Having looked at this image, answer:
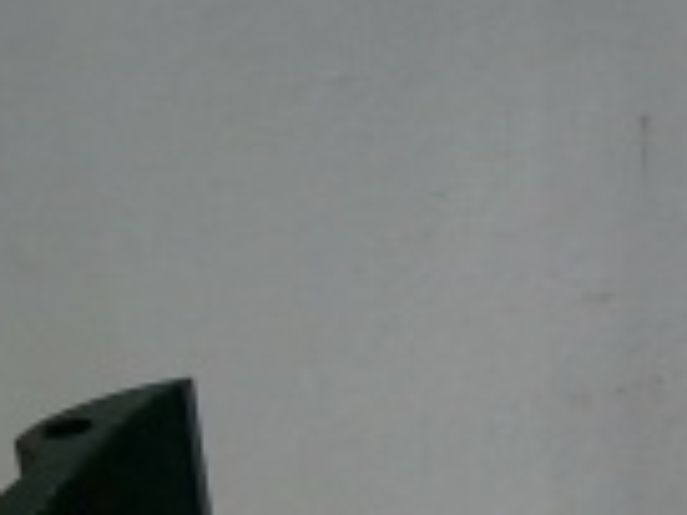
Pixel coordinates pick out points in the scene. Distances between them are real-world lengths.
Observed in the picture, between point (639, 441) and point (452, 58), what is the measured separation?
0.357 ft

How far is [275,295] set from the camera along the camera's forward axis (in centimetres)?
28.1

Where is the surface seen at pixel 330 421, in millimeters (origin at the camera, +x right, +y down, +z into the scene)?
(-2, 42, 287)

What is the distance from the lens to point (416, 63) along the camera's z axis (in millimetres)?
262

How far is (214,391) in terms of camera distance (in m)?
0.289

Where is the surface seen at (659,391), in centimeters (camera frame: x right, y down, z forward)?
(8.1, 3.4, 27.4)

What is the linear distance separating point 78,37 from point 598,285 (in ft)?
0.435

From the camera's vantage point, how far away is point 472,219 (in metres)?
0.270

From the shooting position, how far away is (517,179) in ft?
0.872

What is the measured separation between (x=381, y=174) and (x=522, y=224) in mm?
36

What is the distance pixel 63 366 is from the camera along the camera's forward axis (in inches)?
11.50

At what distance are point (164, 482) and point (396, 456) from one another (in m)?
0.196

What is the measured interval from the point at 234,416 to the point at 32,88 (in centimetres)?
9.0

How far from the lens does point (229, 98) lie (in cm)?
27.0

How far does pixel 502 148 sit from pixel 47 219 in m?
0.109

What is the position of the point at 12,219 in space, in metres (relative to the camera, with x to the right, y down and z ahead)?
(-0.075, -0.008, 0.284)

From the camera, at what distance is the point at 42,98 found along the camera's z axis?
0.276m

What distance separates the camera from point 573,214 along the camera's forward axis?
266mm
